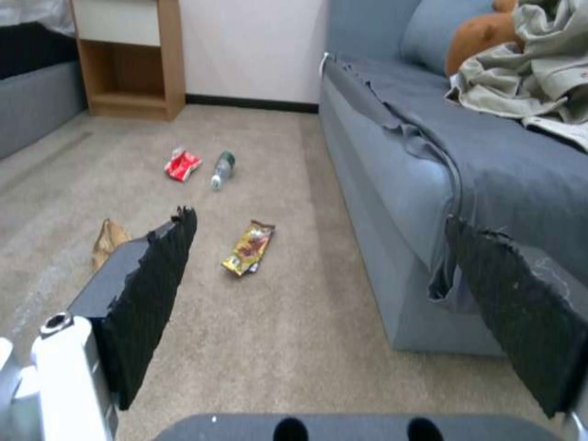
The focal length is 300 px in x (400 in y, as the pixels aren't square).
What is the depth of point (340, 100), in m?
1.05
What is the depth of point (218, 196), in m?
1.01
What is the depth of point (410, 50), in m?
1.45
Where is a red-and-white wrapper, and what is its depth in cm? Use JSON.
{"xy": [184, 163], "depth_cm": 112.8}
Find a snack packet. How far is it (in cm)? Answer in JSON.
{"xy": [244, 261], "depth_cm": 74.7}
